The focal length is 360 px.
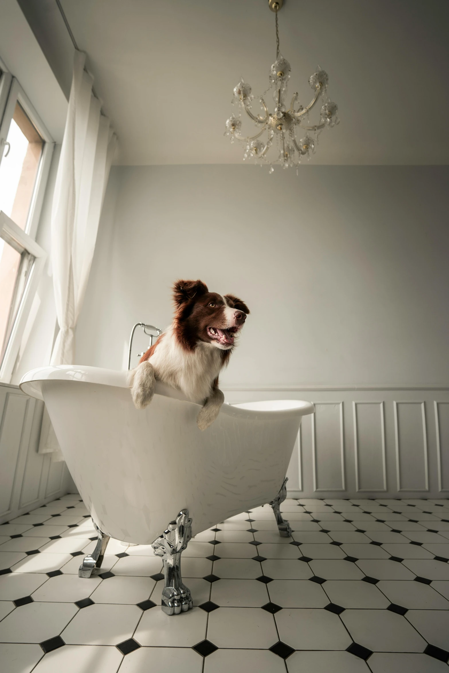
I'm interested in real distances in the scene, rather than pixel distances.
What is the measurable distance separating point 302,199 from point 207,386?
2.87 metres

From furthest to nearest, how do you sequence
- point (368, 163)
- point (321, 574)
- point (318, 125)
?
point (368, 163)
point (318, 125)
point (321, 574)

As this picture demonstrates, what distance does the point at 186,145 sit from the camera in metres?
3.51

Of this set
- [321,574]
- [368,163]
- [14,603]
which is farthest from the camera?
[368,163]

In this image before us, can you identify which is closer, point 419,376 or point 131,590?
point 131,590

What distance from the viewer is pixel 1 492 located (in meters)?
2.23

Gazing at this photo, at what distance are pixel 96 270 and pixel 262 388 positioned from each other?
197 cm

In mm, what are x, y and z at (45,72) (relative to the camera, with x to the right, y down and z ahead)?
(-1279, -1894, 2596)

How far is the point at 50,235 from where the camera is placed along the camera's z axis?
3025 mm

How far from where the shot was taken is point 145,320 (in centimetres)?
344

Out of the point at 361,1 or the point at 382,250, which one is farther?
the point at 382,250

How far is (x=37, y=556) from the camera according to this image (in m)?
1.80

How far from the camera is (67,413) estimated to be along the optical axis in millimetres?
1372

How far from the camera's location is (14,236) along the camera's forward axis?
2.61m

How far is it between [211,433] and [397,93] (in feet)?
10.3

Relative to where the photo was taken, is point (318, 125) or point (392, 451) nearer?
point (318, 125)

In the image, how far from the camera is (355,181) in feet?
12.3

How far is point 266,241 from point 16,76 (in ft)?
7.71

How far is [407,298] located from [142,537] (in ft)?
10.3

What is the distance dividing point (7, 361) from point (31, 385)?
5.21ft

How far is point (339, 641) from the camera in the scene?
1177 mm

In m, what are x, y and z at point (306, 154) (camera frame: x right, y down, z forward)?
(0.69, -1.53, 3.04)

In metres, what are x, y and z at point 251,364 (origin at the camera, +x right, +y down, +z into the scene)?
(0.25, 0.26, 3.35)
